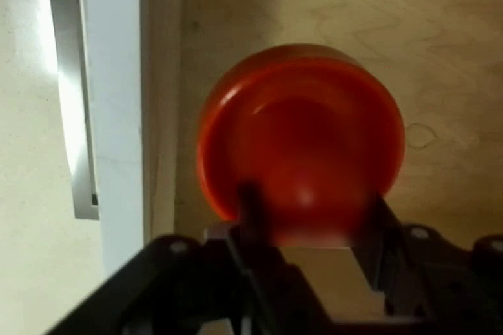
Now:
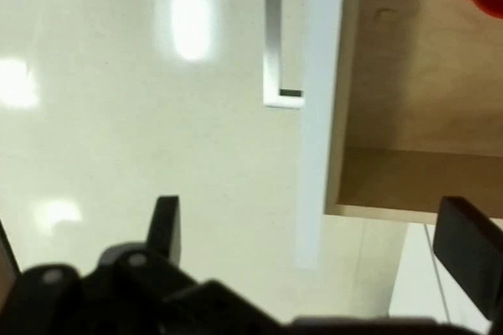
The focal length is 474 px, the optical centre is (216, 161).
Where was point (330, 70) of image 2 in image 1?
[136, 206]
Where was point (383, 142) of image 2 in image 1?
hidden
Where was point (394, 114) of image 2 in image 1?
hidden
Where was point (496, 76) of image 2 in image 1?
hidden
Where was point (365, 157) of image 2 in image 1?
hidden
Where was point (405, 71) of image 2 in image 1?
hidden
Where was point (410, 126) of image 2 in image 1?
hidden
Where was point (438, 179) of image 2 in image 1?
hidden
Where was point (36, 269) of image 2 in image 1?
on the gripper
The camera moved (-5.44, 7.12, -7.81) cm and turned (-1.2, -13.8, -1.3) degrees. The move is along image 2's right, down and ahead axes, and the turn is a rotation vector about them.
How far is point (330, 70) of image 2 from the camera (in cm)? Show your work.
In image 1: (136, 206)
Lens distortion: small
With the camera's turn undone = (136, 206) rotated by (1.2, 13.8, 1.3) degrees = (250, 195)
Shift in y = 195 − 70 = 125 px
Pixels from centre = 195 − 161 = 34 px
Depth = (focal length × move down − pixels from centre × move ahead) / shift = (474 × 7.12 − 34 × (-7.81)) / 125 = (3374.88 − (-265.54)) / 125 = 3640.42 / 125 = 29.1 cm
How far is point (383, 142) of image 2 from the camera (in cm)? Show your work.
In image 1: hidden, so can't triangulate
Estimated depth ≈ 44.7 cm
